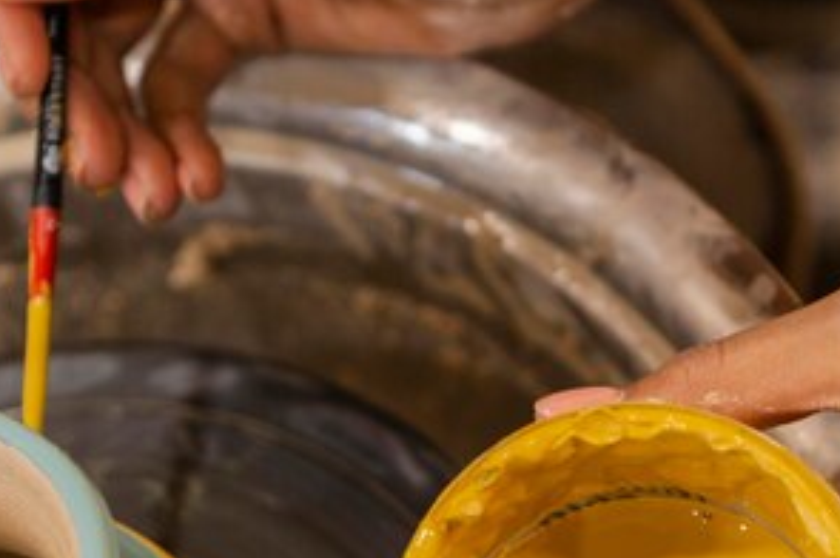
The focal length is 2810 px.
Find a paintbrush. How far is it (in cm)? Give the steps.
Location: (46, 214)
Endpoints: (29, 425), (58, 4)
Apparent span = sqrt((58 - 29)^2 + (425 - 4)^2) = 422 px
True span: about 10.2 cm
Depth = focal length * true span / apparent span = 2810 * 10.2 / 422 = 67.9 cm
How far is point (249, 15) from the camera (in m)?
0.747
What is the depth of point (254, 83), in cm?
74.0
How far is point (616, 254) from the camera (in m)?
0.708
